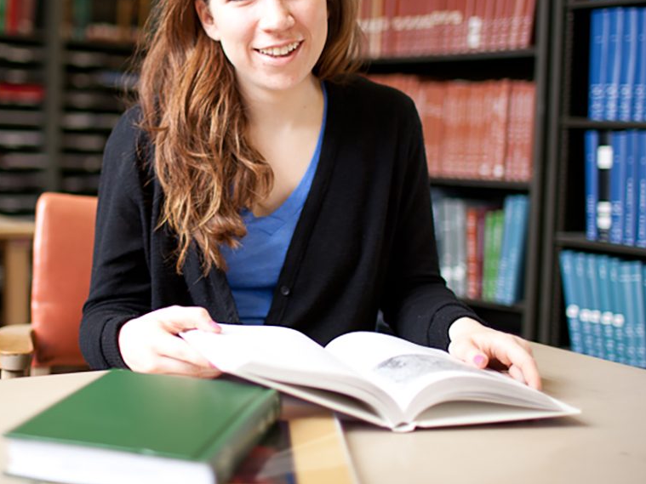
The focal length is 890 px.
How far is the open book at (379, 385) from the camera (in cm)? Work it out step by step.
Endpoints: (182, 335), (578, 412)
True size ≈ 38.8 cm
Size in pixels = sqrt((578 - 182)^2 + (412 - 335)^2) = 403 px
Distance = focal length * true size / size in pixels = 890 * 38.8 / 403 = 85.7 cm
